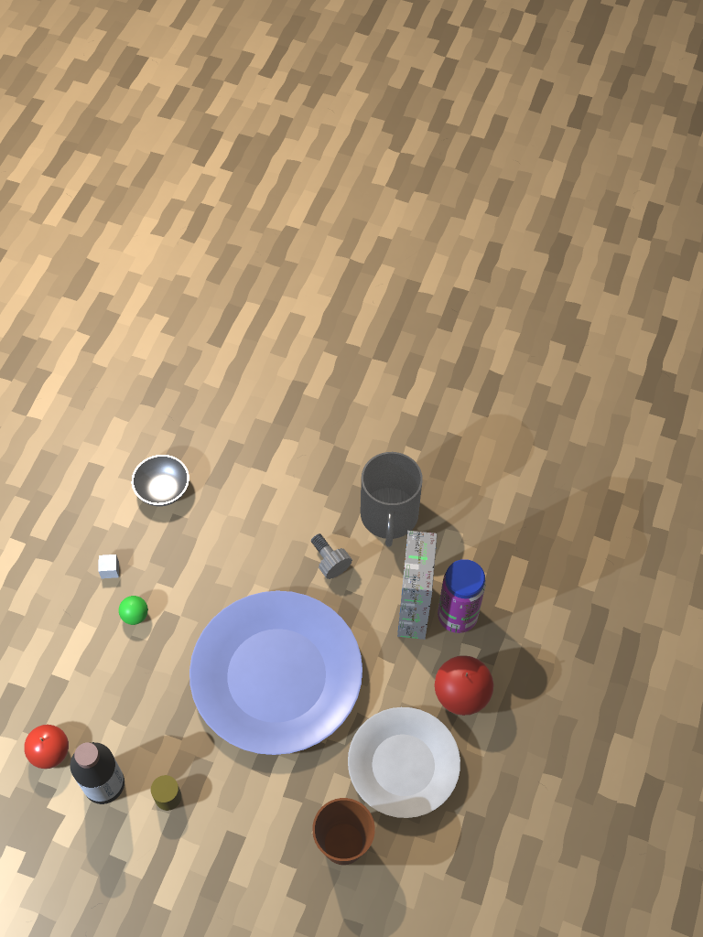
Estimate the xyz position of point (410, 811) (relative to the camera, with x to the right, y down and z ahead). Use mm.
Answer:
(80, 465, 1693)

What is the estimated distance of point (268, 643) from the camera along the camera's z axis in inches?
71.88

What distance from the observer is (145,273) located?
7.117ft

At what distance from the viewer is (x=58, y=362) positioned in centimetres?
207.5

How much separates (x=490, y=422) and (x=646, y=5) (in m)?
1.056

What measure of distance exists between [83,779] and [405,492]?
25.80 inches

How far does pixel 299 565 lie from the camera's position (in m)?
1.894

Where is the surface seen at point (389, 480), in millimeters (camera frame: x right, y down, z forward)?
(59, 19, 1937)

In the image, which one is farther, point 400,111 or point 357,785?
point 400,111

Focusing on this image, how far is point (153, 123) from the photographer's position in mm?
2346

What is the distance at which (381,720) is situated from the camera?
1.756 metres

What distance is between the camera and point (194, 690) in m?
1.770

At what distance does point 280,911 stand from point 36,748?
0.396 meters

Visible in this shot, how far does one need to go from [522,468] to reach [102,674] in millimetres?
721

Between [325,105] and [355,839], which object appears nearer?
[355,839]

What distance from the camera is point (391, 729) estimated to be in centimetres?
175.8

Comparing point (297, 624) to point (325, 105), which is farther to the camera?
point (325, 105)
